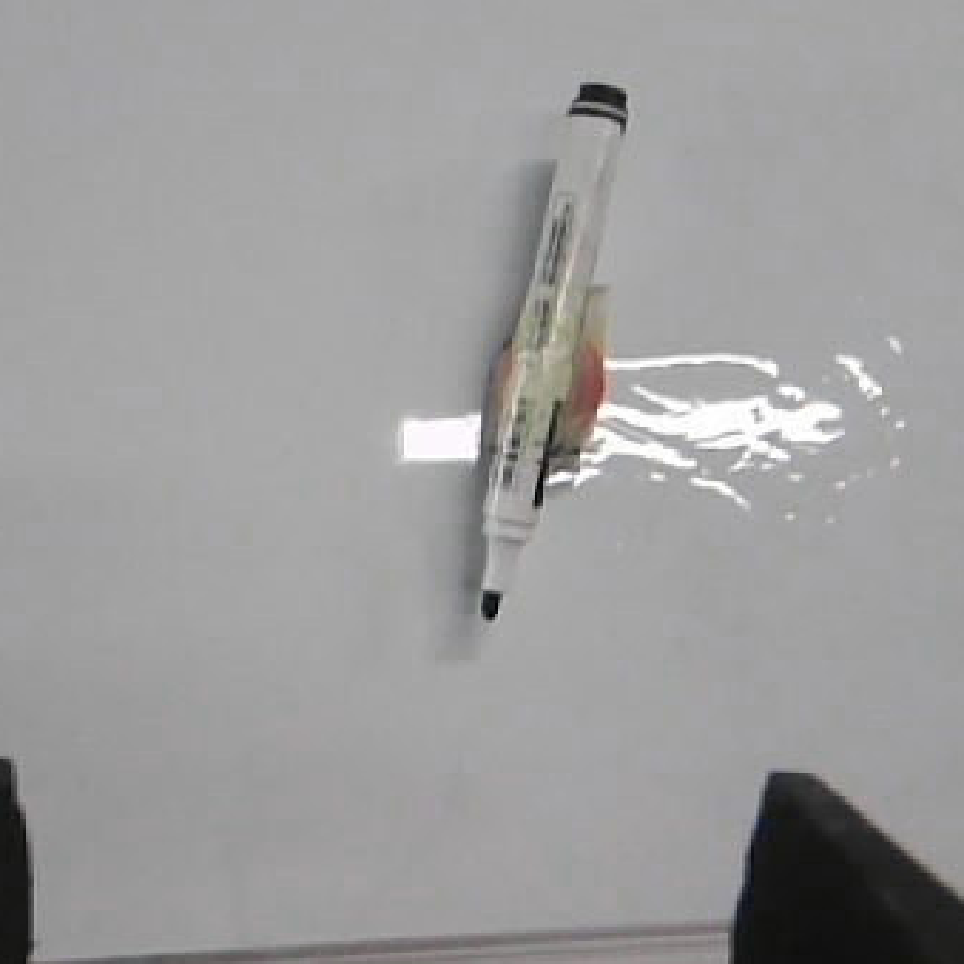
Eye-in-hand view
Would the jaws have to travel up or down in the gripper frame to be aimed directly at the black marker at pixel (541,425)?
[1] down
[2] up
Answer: [1]
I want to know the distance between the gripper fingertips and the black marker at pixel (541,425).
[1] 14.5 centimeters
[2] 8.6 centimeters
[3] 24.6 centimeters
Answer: [3]
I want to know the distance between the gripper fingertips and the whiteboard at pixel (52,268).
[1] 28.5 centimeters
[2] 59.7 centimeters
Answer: [1]
